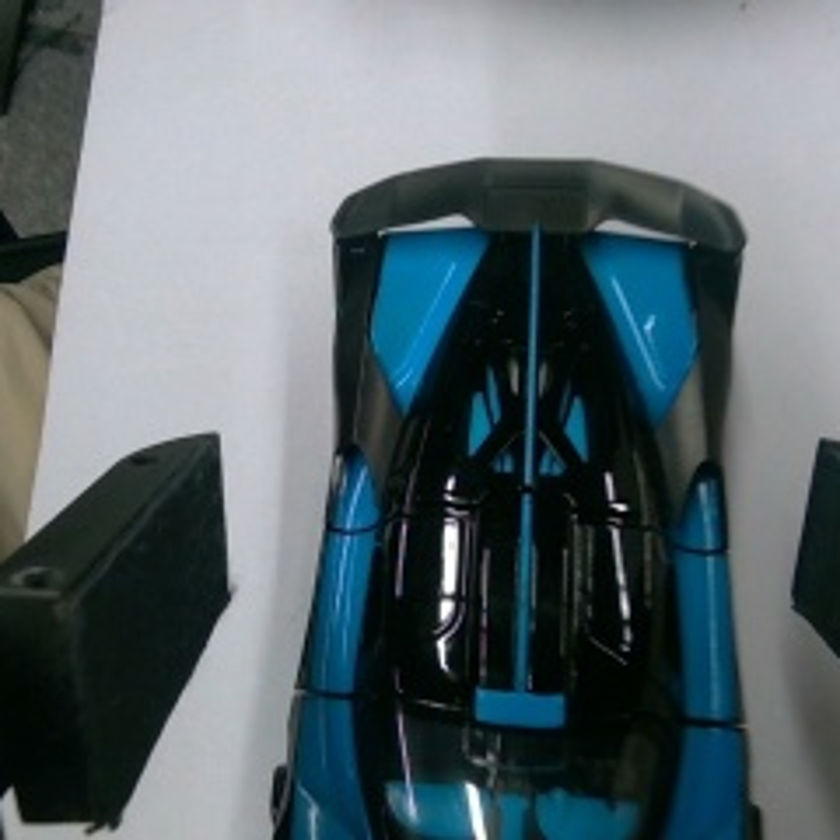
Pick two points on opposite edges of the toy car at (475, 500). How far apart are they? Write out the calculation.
Physical size ≈ 6.0 cm
Endpoints: (330, 500), (722, 500)
Size in pixels = 722 - 330 = 392 px
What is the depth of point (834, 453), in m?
0.089
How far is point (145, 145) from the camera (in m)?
0.180
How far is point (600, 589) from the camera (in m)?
0.105
